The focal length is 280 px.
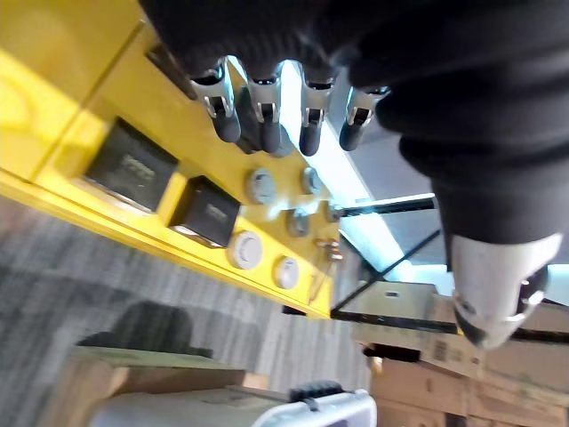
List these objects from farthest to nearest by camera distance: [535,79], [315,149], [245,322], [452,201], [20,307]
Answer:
[245,322] → [20,307] → [315,149] → [452,201] → [535,79]

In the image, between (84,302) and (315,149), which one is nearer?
(315,149)

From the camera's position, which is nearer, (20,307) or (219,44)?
(219,44)

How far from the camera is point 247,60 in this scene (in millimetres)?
77

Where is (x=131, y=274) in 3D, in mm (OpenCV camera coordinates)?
(-446, 126, 779)

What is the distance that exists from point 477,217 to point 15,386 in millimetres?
866

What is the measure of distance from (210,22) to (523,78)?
2.87 inches

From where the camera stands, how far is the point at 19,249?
0.59 meters

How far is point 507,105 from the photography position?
0.216 feet

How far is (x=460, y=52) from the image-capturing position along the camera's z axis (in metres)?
0.06

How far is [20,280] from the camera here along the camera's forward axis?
23.38 inches

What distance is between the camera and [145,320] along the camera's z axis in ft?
2.64

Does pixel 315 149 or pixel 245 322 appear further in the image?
pixel 245 322

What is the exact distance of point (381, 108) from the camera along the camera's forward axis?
0.08m

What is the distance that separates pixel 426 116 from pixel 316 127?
112 millimetres

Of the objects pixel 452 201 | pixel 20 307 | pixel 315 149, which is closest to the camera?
pixel 452 201

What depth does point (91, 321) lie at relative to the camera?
0.70 m

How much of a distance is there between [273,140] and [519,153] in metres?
0.13

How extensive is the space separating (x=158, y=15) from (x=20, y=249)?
770mm

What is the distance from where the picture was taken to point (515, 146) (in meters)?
0.07

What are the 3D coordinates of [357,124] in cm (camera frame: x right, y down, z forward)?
(4.1, -6.4, 16.9)

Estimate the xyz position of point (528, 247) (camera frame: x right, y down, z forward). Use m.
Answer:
(0.088, 0.007, 0.102)

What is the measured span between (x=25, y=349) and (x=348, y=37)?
2.776 feet
